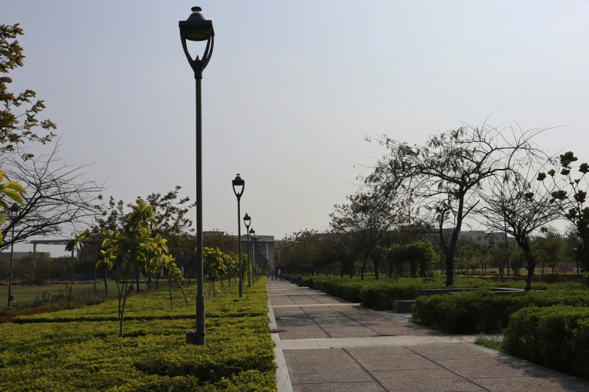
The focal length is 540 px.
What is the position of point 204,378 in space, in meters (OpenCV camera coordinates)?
(-1.13, 2.30, 6.80)

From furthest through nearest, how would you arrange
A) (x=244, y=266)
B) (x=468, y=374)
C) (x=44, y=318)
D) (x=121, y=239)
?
1. (x=244, y=266)
2. (x=44, y=318)
3. (x=121, y=239)
4. (x=468, y=374)

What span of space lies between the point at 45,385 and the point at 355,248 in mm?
35039

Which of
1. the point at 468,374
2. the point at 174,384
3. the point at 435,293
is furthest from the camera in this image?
the point at 435,293

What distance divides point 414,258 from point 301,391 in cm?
3667

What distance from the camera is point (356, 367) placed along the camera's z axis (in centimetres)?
818

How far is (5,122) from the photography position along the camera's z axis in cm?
1077

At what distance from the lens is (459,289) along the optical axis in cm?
1873

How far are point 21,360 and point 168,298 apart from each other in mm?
15864

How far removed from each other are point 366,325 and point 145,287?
39696 mm

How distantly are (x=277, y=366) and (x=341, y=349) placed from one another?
9.96 ft

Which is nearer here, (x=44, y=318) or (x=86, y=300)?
(x=44, y=318)

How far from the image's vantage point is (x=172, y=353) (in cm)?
761

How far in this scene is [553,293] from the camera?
11.8 metres

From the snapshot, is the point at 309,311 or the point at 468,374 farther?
the point at 309,311

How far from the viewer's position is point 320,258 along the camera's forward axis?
5206 centimetres

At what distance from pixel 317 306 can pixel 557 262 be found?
4437cm

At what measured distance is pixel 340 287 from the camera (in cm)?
2852

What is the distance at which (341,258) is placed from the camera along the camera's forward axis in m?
46.9

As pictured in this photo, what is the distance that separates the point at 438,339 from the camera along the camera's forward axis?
1114 centimetres

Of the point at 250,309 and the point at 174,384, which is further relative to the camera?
the point at 250,309

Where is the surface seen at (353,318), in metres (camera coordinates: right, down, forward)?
(1.80, 3.77, 16.56)

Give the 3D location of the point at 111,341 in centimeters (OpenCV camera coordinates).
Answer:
(-328, 262, 971)
